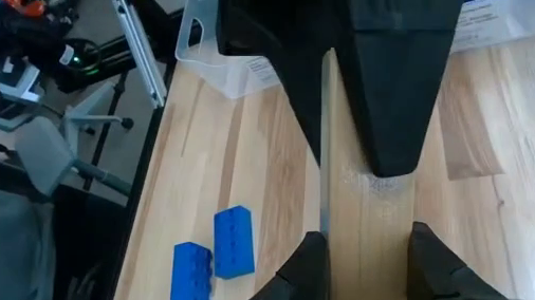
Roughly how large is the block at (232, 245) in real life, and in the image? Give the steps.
Actual size ≈ 6.5 cm
Opposite edges: (230, 209), (235, 277)
Apparent size = √((235 - 230)² + (277 - 209)²) = 68 px
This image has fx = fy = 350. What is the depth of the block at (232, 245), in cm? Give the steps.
Distance = focal length · actual size / apparent size = 350 · 6.5 / 68 = 33.5 cm
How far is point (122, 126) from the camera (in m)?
2.032
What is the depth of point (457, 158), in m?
0.285
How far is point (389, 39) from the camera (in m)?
0.080
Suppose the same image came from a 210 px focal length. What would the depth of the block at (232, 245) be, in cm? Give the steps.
Distance = focal length · actual size / apparent size = 210 · 6.5 / 68 = 20.1 cm
